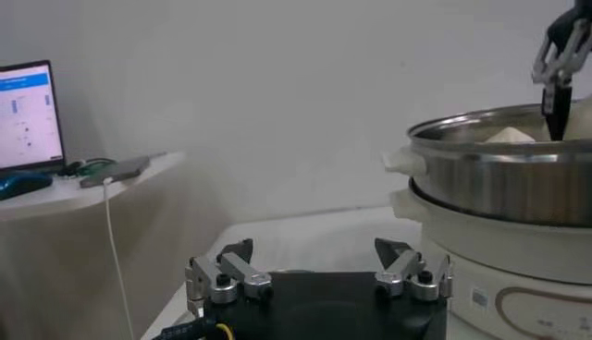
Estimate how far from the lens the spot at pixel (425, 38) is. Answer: I'd estimate 647mm.
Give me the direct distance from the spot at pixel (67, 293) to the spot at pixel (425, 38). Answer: Straight line: 1202mm.
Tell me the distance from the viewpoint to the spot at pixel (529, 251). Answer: 271mm.
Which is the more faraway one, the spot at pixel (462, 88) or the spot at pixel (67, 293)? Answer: The spot at pixel (67, 293) is more distant.
